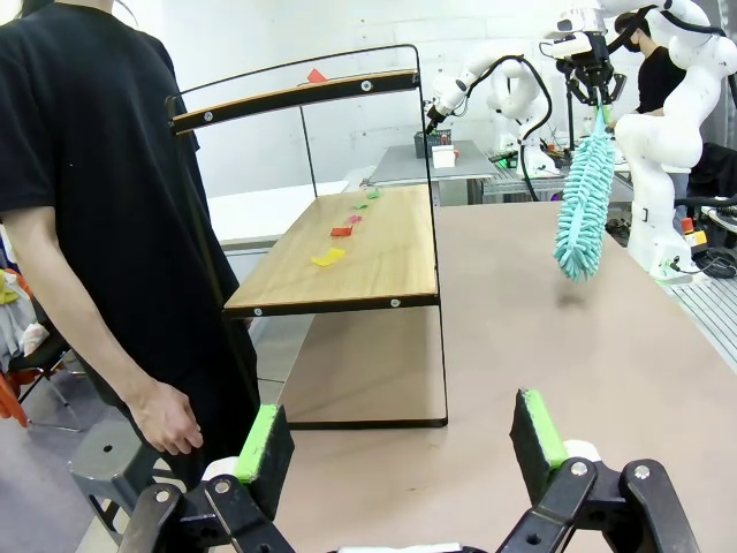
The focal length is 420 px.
[INFO] camera-to-point (457,467) distance: 36.8 centimetres
[INFO] distance from point (628,312) to point (592,355): 13.4 centimetres
[INFO] front-most of point (592,355), point (397,22): point (592,355)
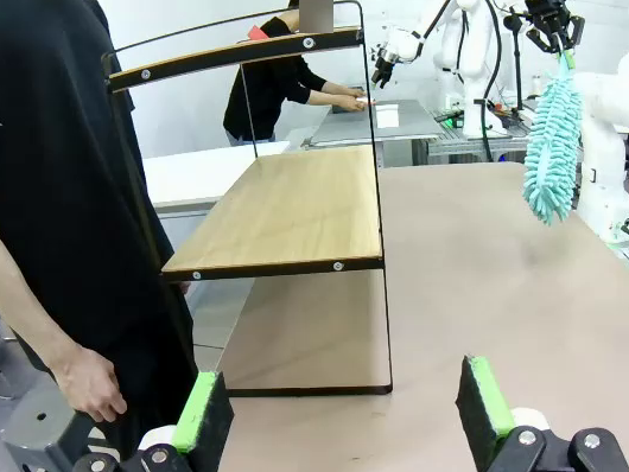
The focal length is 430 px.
[INFO] camera-to-point (513,120) distance: 218.1 centimetres
[INFO] distance from point (481,329) to point (213,227): 33.5 centimetres
[INFO] front-most of point (213,227), point (363,140): point (213,227)
